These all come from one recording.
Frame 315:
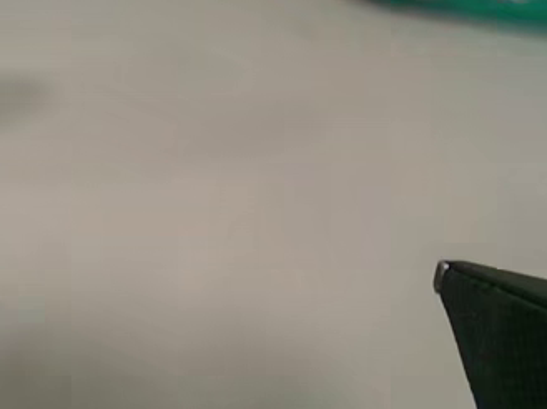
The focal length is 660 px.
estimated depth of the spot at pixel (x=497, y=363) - 9 centimeters
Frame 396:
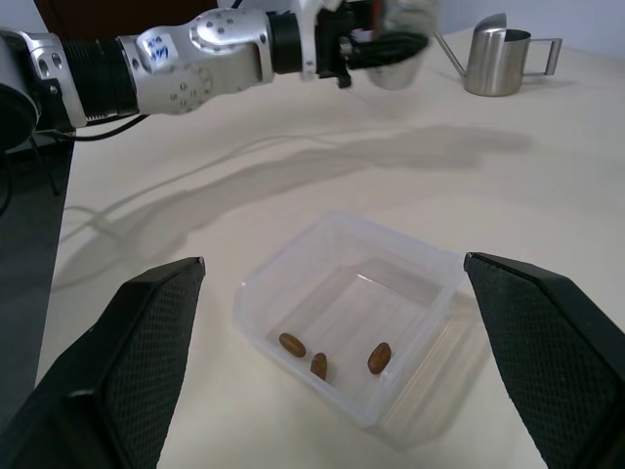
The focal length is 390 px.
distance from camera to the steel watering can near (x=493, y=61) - 52 centimeters
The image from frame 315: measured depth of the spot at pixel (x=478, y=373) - 10 centimeters
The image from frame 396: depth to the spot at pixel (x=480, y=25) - 53 centimeters
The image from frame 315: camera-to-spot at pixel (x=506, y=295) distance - 9 centimeters
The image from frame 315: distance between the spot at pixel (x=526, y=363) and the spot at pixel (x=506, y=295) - 1 centimeter
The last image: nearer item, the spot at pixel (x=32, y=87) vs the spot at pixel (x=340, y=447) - The spot at pixel (x=340, y=447)
